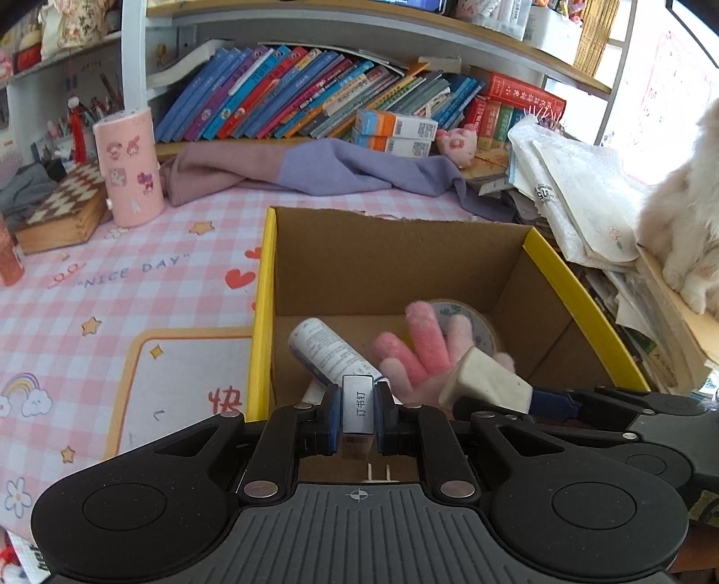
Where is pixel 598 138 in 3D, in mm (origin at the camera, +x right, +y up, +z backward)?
(531, 385, -535)

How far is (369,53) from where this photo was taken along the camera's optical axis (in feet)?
1.622

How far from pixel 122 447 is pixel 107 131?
0.372 m

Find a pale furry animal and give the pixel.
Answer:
(688, 224)

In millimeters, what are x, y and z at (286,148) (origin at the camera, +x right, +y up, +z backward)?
(-117, 257, -480)

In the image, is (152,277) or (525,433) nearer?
(525,433)

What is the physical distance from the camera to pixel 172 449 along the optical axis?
0.072 m

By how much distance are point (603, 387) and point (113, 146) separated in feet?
1.813

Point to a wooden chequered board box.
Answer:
(67, 206)

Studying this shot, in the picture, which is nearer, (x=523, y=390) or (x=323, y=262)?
(x=523, y=390)

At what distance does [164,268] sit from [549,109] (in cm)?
82.6

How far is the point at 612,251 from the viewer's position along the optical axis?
0.400m

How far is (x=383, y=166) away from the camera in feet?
1.797

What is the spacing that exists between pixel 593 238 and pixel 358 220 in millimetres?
375

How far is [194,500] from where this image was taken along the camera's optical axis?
0.052 metres

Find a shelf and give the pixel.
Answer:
(330, 16)

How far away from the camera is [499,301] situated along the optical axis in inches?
13.43

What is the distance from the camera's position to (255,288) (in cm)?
34.2

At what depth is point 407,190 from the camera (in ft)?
1.853

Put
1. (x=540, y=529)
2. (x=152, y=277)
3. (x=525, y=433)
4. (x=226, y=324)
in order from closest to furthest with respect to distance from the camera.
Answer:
(x=540, y=529)
(x=525, y=433)
(x=226, y=324)
(x=152, y=277)

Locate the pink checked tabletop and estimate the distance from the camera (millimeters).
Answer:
[135,278], 327 millimeters
